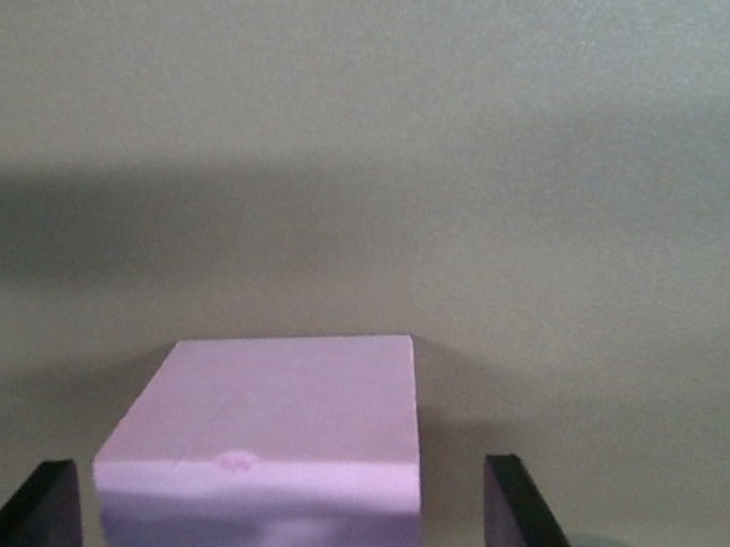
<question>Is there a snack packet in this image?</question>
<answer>No.</answer>
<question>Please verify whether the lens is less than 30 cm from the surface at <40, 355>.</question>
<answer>Yes.</answer>
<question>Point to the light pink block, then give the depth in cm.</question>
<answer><273, 499>, 12.2 cm</answer>
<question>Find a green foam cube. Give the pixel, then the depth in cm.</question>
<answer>I'd need a view that shows the green foam cube, and this one doesn't.</answer>
